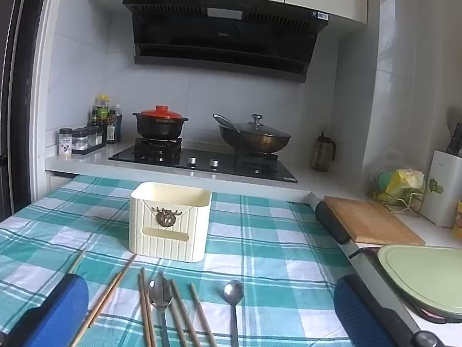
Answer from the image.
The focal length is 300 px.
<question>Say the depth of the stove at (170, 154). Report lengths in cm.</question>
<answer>approx. 127.8 centimetres</answer>
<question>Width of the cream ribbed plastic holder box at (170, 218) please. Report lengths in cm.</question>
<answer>approx. 15.8 centimetres</answer>
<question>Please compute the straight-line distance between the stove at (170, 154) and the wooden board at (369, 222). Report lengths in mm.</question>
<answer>approx. 855 millimetres</answer>
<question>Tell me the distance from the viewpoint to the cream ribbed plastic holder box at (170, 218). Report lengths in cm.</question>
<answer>approx. 57.7 centimetres</answer>
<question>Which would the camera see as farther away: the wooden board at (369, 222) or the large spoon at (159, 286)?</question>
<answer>the wooden board</answer>
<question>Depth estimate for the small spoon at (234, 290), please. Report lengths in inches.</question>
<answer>approx. 19.6 inches</answer>
